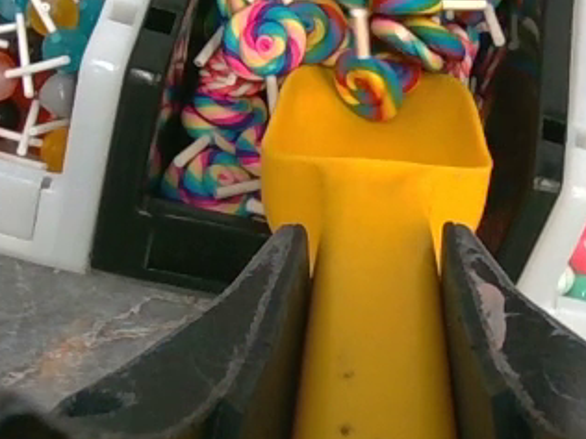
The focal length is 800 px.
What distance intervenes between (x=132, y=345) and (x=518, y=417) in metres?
0.204

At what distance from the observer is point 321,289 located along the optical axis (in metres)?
0.128

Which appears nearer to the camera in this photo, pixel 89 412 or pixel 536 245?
pixel 89 412

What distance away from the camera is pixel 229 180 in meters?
0.244

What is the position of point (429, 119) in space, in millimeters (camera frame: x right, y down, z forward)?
(40, -29, 229)

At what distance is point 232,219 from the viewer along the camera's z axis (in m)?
0.228

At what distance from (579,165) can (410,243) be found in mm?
101

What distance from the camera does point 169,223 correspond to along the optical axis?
22.8cm

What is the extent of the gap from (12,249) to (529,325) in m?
0.182

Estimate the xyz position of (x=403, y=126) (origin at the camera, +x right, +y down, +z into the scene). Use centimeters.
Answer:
(3.3, -2.7, 23.1)

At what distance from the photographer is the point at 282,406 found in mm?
108

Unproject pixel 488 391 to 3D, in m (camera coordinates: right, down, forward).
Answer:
(0.020, 0.018, 0.082)

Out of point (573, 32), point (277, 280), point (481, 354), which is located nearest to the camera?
point (481, 354)

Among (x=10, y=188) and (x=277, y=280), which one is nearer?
(x=277, y=280)

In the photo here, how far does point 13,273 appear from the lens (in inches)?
10.33

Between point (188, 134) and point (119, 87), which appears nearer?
point (119, 87)

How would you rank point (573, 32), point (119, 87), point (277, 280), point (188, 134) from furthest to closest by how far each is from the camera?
point (188, 134), point (573, 32), point (119, 87), point (277, 280)

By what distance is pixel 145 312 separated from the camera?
0.265 meters

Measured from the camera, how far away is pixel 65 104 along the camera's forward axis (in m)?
0.248

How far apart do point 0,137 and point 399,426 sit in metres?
0.183

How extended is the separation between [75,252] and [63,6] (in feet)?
0.258

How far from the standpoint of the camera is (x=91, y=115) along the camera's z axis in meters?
0.211

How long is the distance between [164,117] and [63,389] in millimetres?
92
